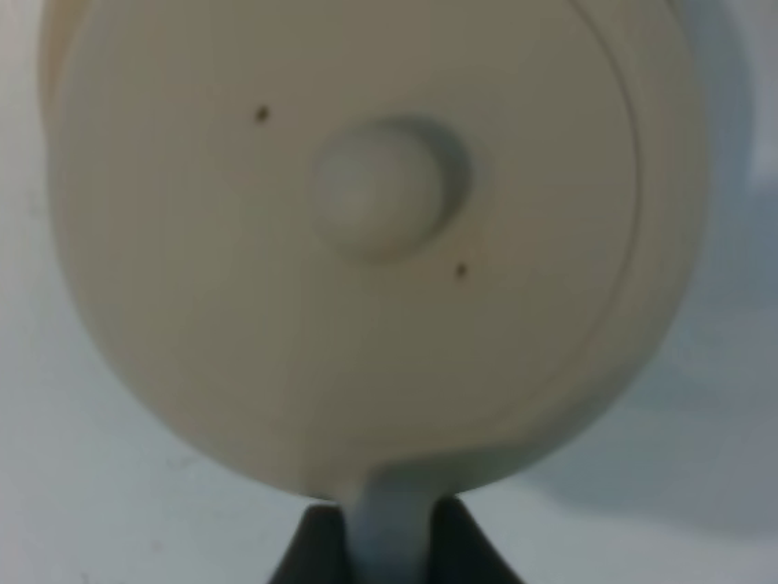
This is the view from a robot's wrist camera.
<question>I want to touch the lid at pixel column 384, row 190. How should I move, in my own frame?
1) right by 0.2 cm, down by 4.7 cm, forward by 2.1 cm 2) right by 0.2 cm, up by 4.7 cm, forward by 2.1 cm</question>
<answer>2)</answer>
